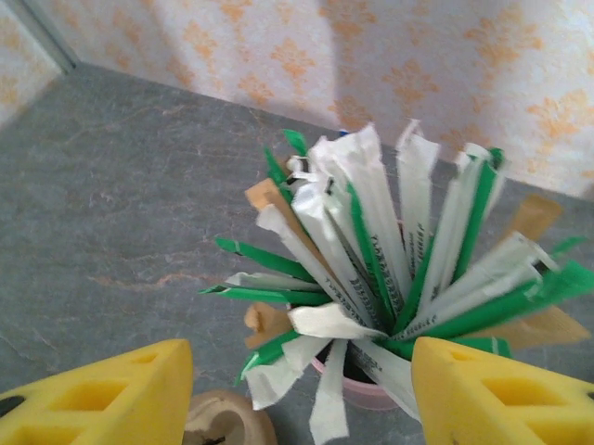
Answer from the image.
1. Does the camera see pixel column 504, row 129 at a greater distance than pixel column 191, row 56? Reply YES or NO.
NO
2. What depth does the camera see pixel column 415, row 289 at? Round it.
0.22 m
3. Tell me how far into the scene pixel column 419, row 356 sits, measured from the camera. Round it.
0.09 m
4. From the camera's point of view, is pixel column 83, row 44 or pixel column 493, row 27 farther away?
pixel column 83, row 44
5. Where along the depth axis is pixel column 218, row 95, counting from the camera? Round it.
0.56 m
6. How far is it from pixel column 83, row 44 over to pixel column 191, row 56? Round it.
0.27 m
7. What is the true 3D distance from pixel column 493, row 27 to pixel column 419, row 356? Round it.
0.31 m
